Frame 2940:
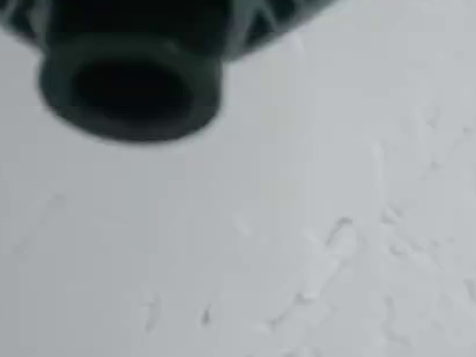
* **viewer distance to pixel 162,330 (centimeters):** 20.0
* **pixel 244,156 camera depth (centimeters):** 20.5
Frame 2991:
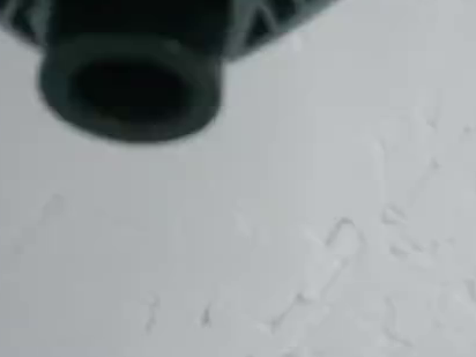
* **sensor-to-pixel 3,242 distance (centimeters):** 20.3
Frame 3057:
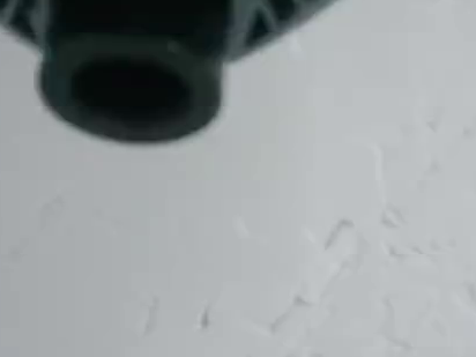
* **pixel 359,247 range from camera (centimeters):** 20.1
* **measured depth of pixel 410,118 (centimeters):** 20.5
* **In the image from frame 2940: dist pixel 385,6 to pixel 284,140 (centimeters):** 7.0
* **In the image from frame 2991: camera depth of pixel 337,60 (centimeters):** 20.8
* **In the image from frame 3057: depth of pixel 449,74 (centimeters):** 20.6
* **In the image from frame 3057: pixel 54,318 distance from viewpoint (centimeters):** 20.0
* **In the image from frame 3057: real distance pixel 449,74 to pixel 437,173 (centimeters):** 4.1
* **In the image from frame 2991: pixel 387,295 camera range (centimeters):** 20.0
